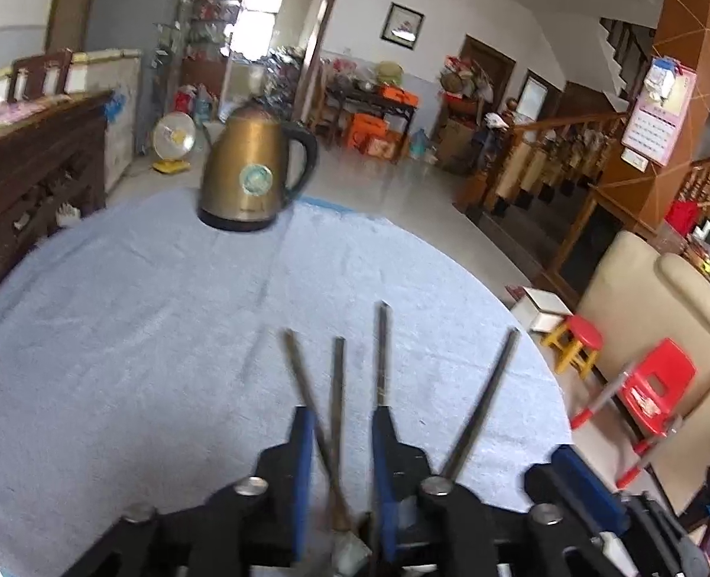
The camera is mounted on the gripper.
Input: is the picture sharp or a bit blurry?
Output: it's a bit blurry, especially around the gripper and the sticks near the bottom.
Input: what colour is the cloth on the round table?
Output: it's a light greyish blue.
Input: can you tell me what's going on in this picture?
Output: a gripper is held over a round cloth-covered table with a kettle and some thin sticks on it, in a home with a staircase, chairs and cluttered furniture behind.
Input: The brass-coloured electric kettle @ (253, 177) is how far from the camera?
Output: Along the camera's viewing axis, the brass-coloured electric kettle @ (253, 177) is 0.56 meters out.
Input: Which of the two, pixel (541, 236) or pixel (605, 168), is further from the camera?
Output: For pixel (541, 236) versus pixel (605, 168), the deeper object is pixel (541, 236).
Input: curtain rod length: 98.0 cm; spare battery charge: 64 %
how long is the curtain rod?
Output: the curtain rod is 98.0 cm long.
